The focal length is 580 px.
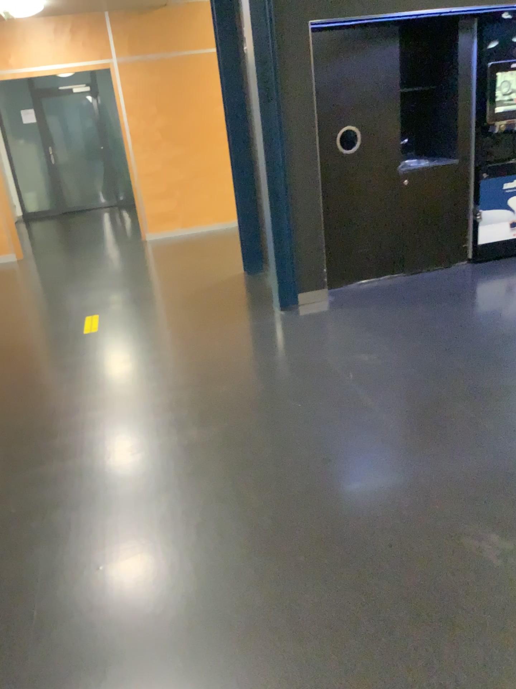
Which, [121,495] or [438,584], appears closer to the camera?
[438,584]

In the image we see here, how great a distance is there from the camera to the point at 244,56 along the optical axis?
375 cm

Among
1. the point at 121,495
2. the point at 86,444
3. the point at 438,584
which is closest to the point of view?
the point at 438,584

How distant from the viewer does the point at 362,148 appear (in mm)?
4293

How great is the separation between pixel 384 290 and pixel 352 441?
2.11 m

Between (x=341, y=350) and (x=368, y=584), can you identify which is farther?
(x=341, y=350)

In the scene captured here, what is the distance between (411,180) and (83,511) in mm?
3460

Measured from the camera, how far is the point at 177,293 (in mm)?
4898

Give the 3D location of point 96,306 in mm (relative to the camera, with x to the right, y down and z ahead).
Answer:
(-1335, -251, 4805)

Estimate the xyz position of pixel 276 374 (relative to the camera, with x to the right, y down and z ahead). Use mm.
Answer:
(114, 211, 3271)

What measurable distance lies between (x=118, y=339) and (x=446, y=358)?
2210mm

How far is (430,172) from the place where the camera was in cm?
450

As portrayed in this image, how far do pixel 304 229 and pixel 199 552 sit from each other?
2684 millimetres

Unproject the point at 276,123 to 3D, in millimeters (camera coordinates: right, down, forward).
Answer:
(136, -1445, 3910)

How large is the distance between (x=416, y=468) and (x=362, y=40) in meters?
3.10

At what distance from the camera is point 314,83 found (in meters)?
3.93

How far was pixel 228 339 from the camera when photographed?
3838mm

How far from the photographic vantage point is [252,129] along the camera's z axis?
389cm

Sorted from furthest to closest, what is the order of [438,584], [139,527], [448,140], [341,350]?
[448,140], [341,350], [139,527], [438,584]

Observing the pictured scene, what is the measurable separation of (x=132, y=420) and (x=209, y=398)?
0.42 metres

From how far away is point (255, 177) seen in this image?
4.04m

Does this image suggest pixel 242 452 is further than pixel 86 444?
No

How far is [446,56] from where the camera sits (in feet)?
14.1
